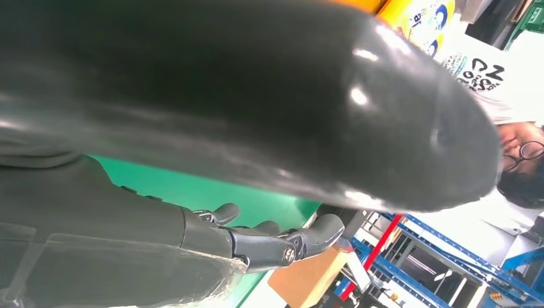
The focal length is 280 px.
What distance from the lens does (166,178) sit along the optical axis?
1.059ft

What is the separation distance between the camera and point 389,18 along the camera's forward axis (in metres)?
0.448

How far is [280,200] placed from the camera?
597 mm

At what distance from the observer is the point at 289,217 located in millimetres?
679
